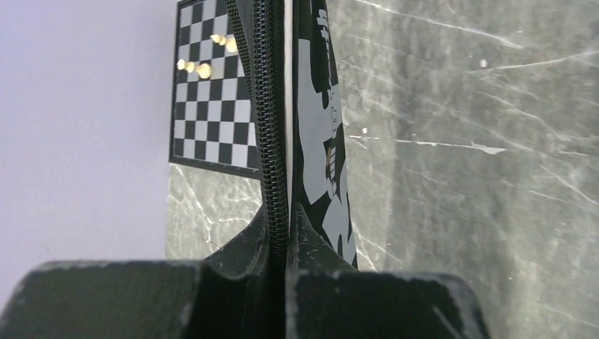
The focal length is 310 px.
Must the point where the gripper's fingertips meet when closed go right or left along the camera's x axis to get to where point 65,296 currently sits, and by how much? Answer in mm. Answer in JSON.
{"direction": "left", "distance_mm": 19}

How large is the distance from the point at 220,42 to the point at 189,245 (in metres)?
0.394

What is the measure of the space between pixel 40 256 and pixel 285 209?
0.611m

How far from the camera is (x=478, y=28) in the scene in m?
0.307

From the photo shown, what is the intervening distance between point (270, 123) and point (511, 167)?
0.293m

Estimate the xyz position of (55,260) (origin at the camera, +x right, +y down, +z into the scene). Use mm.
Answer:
(-425, 155, 526)

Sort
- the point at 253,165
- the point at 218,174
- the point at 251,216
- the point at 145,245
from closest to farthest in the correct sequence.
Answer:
1. the point at 253,165
2. the point at 251,216
3. the point at 218,174
4. the point at 145,245

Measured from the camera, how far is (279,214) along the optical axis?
0.097 metres

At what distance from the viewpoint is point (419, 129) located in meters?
0.344

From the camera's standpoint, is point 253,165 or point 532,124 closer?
point 532,124

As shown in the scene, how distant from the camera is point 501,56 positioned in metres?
0.295

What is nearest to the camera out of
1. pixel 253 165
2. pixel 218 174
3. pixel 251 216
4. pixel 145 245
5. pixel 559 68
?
pixel 559 68

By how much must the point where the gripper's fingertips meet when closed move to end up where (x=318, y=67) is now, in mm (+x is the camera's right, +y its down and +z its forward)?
(17, -73, 12)

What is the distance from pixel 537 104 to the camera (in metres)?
0.280

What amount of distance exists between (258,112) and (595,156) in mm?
311

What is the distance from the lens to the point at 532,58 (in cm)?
28.1

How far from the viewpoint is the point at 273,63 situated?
9.2cm

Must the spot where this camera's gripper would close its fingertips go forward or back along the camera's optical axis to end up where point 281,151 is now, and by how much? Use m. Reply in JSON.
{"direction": "back", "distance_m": 0.053}

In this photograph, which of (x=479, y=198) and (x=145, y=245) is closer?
(x=479, y=198)

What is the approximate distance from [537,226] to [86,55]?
2.231 ft

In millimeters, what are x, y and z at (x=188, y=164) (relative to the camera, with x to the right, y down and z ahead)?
(-209, -14, 581)

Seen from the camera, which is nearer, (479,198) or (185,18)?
(479,198)

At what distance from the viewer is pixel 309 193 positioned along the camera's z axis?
142mm

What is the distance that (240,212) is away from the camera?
20.71 inches

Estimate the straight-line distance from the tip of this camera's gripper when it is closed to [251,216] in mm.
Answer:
372

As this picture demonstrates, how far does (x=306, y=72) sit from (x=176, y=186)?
57.2 cm

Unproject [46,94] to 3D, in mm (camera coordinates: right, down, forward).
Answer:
(-404, -124, 484)
